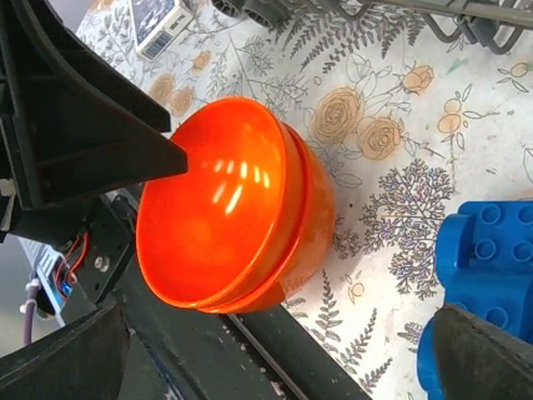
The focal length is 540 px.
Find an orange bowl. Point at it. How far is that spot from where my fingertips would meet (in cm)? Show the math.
Where the fingertips would meet: at (278, 316), depth: about 14.9 cm
Orange bowl: at (219, 219), depth: about 31.4 cm
Forward = object depth - fingertip depth = 31.4 - 14.9 = 16.5 cm
Right of the fingertips: about -3.5 cm
Down from the fingertips: about -3.6 cm
Distance = sqrt(forward^2 + right^2 + down^2) = sqrt(16.5^2 + (-3.5)^2 + (-3.6)^2) = 17.2 cm
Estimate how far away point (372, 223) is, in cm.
30.5
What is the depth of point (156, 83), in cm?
50.2
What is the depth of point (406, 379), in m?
0.267
